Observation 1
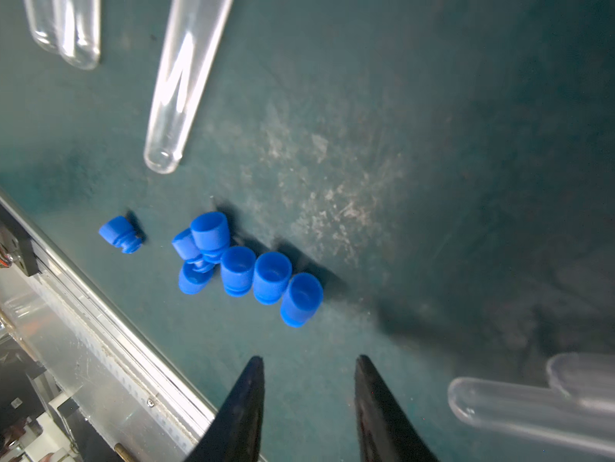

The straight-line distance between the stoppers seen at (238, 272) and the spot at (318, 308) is 3.9 centimeters.
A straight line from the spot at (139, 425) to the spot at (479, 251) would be 46.5 centimeters long.
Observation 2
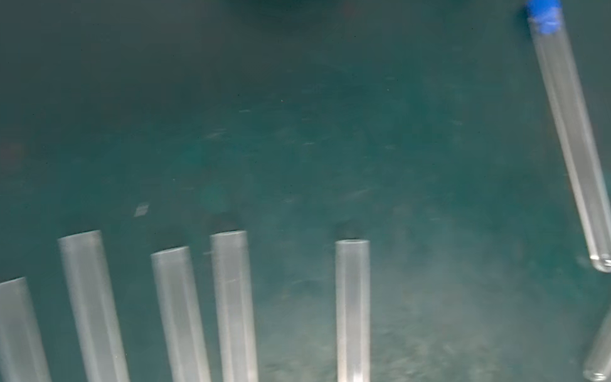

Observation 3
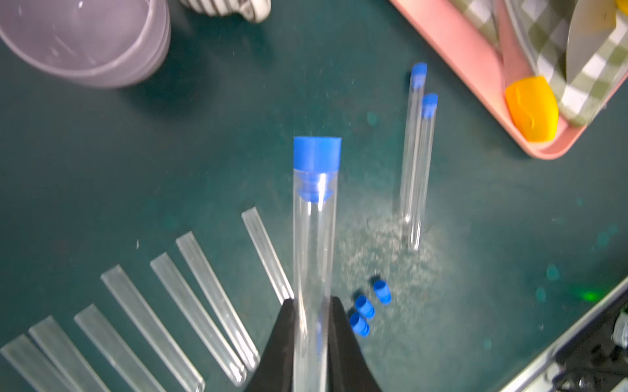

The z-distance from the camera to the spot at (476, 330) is 25.5 centimeters.
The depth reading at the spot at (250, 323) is 23.2 centimeters.
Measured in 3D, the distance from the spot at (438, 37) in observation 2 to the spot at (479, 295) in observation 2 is 14.3 centimeters.
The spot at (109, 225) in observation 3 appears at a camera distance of 21.7 centimeters.
